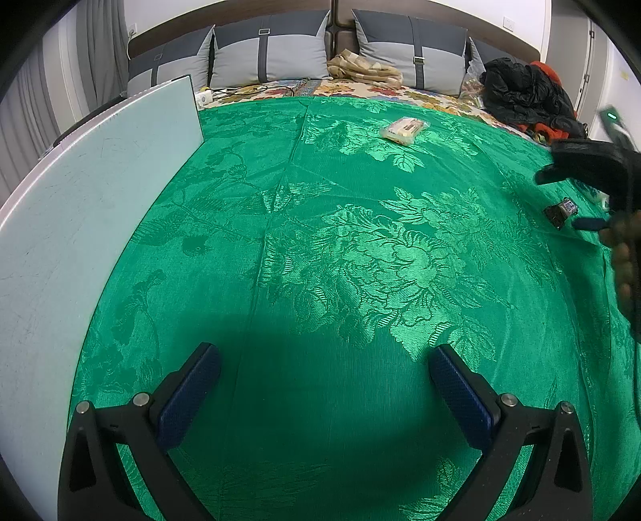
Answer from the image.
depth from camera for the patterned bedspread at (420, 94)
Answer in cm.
76.1 cm
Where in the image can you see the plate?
can't see any plate
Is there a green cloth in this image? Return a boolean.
true
